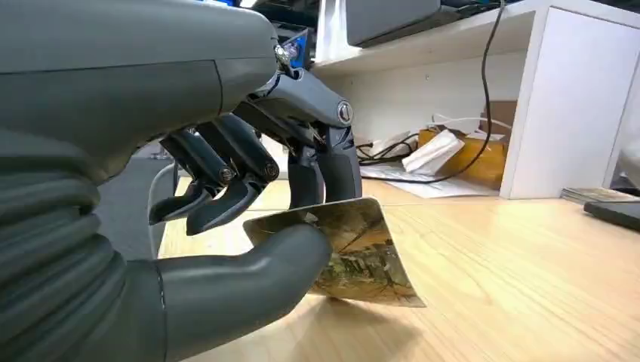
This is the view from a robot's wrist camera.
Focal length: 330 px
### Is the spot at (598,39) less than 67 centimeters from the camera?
yes

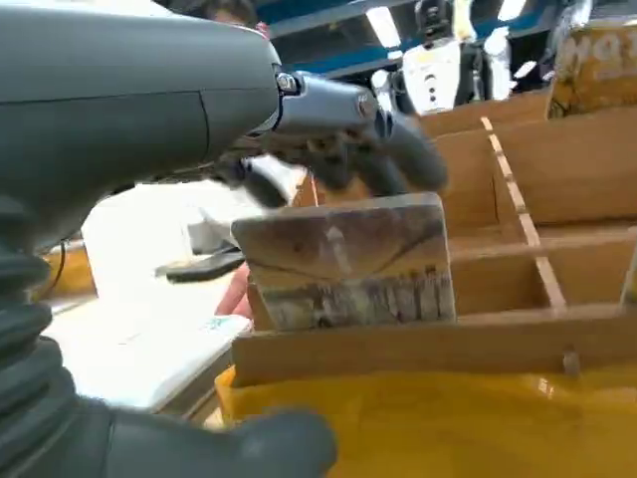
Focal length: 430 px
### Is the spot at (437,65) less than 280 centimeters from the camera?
yes

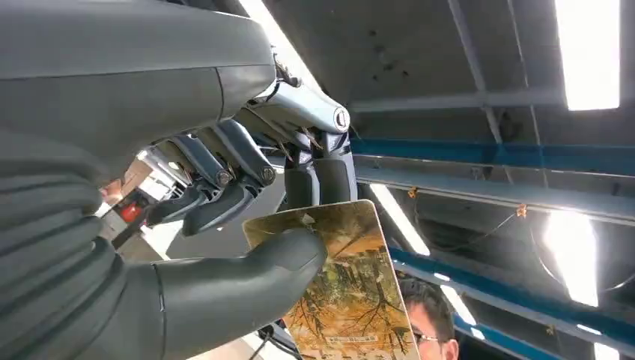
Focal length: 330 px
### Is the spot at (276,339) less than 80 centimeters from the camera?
yes

